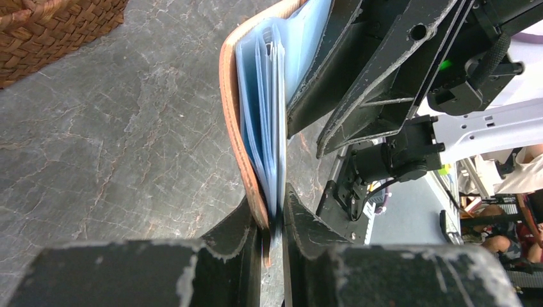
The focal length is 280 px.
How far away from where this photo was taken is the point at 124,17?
27.9 centimetres

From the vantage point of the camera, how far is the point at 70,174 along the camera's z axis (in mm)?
210

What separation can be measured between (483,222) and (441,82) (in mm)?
3576

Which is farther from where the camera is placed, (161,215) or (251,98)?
(161,215)

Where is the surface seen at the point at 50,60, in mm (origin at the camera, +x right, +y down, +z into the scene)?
(-175, -73, 212)

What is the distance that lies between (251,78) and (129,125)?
196 mm

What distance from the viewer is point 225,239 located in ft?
0.250

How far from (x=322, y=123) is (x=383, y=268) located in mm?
464

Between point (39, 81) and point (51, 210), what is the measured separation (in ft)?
0.332

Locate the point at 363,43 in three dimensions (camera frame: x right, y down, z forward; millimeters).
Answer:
(56, -71, 176)

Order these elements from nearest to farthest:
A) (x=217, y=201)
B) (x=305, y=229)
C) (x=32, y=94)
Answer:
1. (x=305, y=229)
2. (x=32, y=94)
3. (x=217, y=201)

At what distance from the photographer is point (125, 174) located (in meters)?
0.237

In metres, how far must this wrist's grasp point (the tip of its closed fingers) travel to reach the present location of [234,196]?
0.170

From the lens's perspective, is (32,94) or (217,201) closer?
(32,94)

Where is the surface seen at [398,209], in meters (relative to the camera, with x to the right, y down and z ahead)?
(0.267, 0.121, 0.601)

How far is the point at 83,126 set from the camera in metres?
0.226

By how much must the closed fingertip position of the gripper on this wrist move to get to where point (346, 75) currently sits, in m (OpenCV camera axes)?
(0.048, -0.070, 0.032)

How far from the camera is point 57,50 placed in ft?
0.683

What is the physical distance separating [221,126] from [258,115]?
0.764 ft

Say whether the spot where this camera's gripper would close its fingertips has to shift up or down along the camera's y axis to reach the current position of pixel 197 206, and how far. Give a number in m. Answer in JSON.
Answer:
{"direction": "down", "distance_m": 0.033}

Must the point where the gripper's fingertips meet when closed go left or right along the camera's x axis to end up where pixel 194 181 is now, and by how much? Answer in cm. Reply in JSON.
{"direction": "left", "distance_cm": 8.1}

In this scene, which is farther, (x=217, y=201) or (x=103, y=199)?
(x=217, y=201)

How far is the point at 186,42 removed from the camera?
1.071 ft

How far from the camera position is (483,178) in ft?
4.031

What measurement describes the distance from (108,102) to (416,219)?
662 millimetres

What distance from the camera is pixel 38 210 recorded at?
19.1 centimetres

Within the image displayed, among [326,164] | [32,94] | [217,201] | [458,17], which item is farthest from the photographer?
[326,164]
